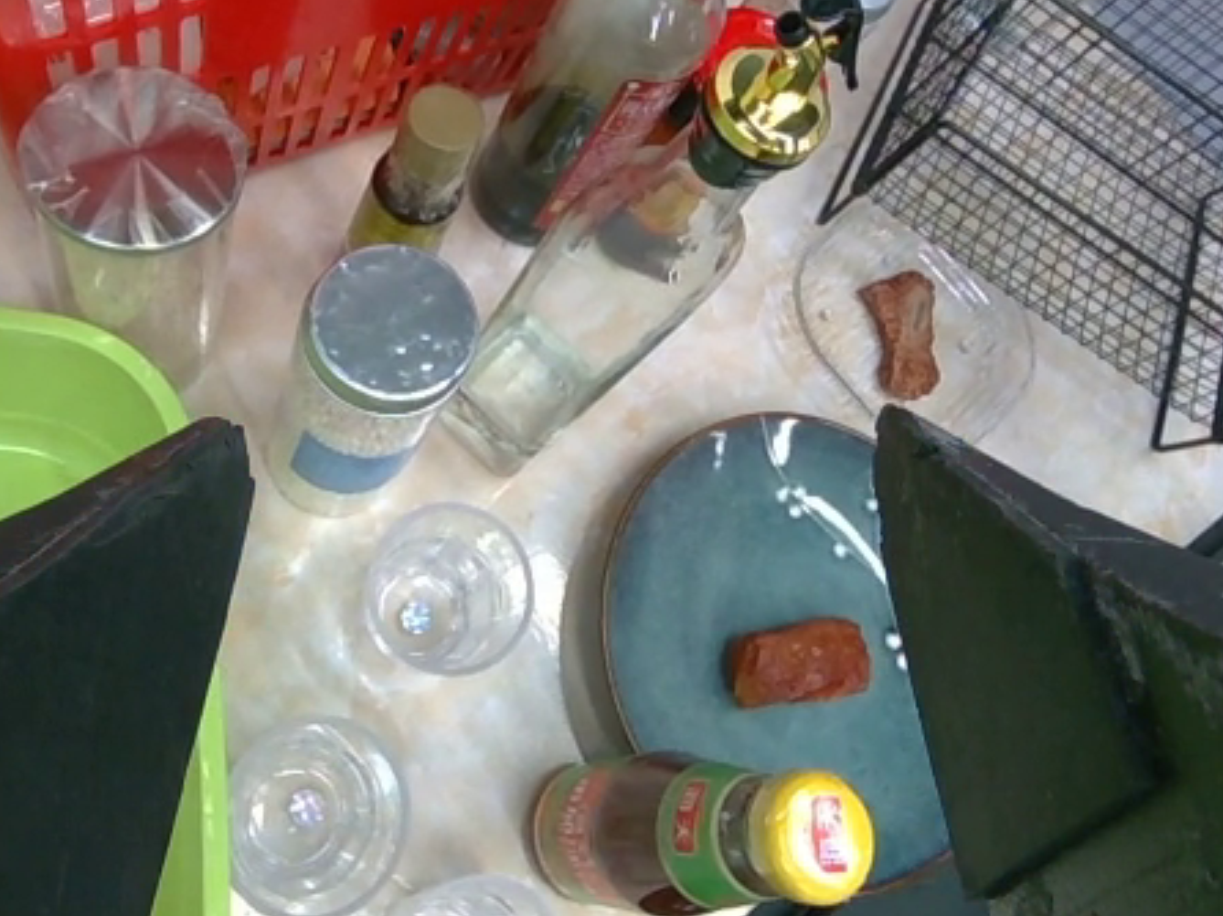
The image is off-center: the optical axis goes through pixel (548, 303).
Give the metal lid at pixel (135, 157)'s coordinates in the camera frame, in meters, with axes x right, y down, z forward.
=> (-0.131, -0.046, 0.340)
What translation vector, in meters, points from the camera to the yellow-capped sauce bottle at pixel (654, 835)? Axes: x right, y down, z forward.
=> (0.033, 0.169, 0.338)
